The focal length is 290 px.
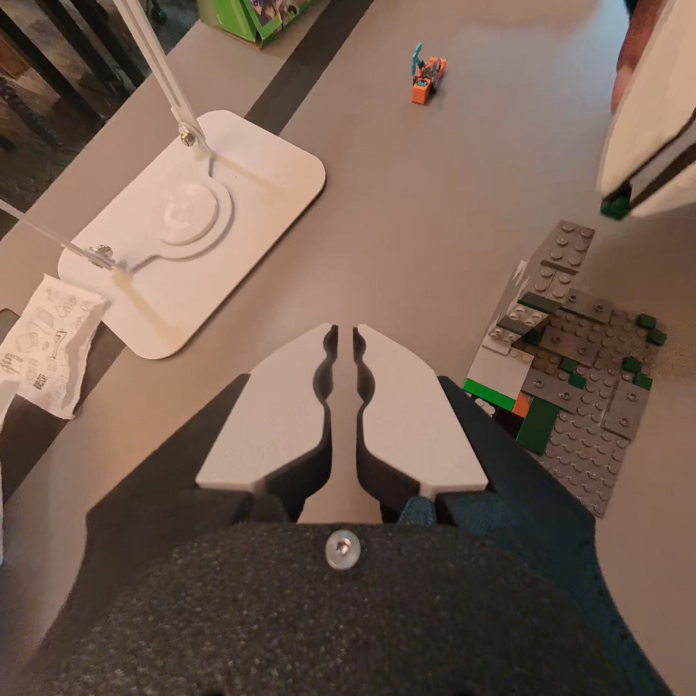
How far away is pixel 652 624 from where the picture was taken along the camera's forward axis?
6.01 inches

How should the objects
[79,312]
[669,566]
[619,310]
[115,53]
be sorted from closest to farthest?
1. [669,566]
2. [619,310]
3. [79,312]
4. [115,53]

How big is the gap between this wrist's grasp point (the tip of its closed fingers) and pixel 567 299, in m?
0.16

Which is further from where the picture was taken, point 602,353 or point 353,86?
point 353,86

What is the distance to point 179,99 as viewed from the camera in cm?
23.6

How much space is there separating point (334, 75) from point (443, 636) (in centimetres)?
40.3

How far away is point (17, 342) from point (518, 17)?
54.3cm

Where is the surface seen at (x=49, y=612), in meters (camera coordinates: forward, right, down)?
(0.194, -0.198, 0.175)

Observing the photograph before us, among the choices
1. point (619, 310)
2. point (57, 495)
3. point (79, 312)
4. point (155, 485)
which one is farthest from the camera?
point (79, 312)

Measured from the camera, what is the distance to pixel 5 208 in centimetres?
16.7

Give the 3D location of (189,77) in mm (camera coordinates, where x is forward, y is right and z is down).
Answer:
(322, -175, -298)

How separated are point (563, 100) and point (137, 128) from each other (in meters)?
0.41

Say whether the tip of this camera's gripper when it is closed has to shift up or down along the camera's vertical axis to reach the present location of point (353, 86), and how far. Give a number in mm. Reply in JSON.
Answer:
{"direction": "up", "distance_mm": 247}

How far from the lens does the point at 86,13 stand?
0.91m

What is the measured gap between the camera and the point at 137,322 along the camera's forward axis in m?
0.24

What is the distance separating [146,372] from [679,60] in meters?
0.31

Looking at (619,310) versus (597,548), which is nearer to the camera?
(597,548)

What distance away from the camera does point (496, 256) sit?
0.720 feet

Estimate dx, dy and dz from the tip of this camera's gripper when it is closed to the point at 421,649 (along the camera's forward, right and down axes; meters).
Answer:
(-0.104, 0.011, 0.050)

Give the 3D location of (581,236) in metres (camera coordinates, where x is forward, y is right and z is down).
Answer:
(0.137, 0.110, -0.053)

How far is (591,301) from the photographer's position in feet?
0.64

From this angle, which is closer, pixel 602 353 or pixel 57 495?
pixel 602 353

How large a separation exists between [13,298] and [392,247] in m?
0.35

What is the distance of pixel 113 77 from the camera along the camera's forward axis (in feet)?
4.33

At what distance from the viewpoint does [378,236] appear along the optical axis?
23.8 centimetres

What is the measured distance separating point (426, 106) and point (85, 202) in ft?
1.12

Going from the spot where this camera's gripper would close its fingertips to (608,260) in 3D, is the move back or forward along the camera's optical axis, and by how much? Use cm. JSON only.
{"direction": "forward", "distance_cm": 6.3}
